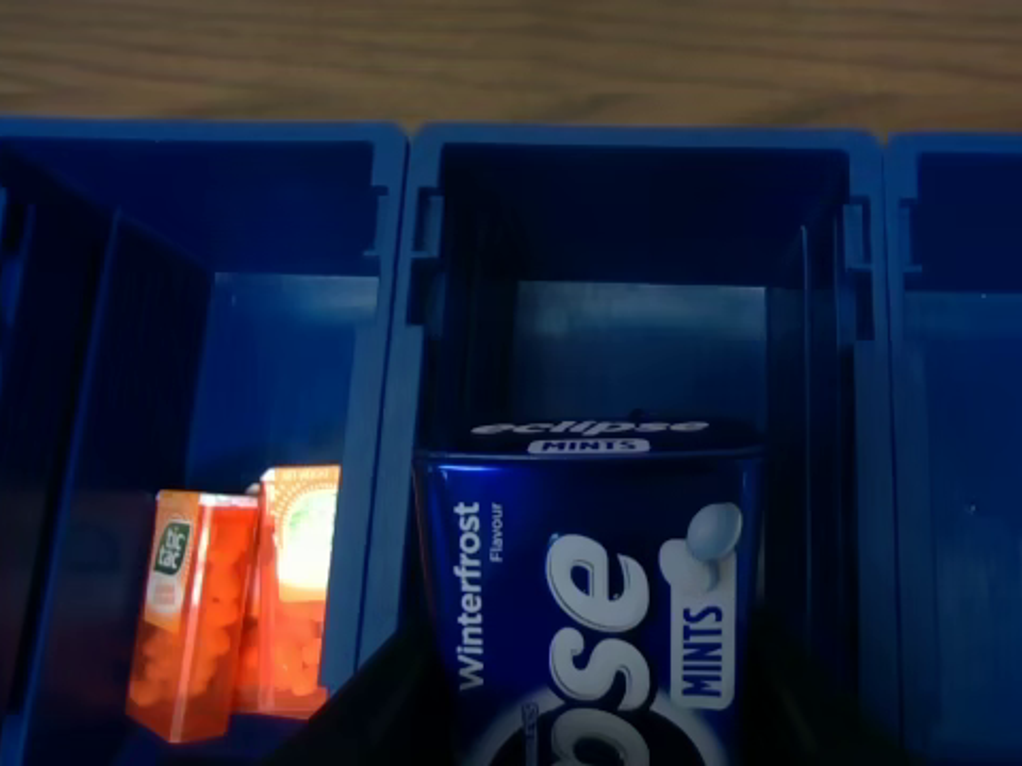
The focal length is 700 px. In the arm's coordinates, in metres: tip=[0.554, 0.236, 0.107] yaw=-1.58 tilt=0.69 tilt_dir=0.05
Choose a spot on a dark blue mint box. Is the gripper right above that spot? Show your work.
Dark blue mint box: at (584, 618)
Where the gripper would land: (613, 603)
Offset right in the image: about -0.002 m
Offset up in the image: about 0.002 m
Image right, in the arm's axes = (cos(yaw), sin(yaw)) = (cos(-1.58), sin(-1.58)) = (-0.009, -1.000)
Image up, in the arm's axes = (-sin(yaw), cos(yaw)) = (1.000, -0.009)
Move = offset right * image right + offset up * image up = -0.002 * (-0.009, -1.000) + 0.002 * (1.000, -0.009) = (0.002, 0.002) m
Goal = tip + move = (0.554, 0.236) + (0.002, 0.002) = (0.556, 0.238) m
Length of the move = sqrt(0.002^2 + 0.002^2) = 0.003 m
Lined up (within 0.02 m)? 0.003 < 0.02, so yes
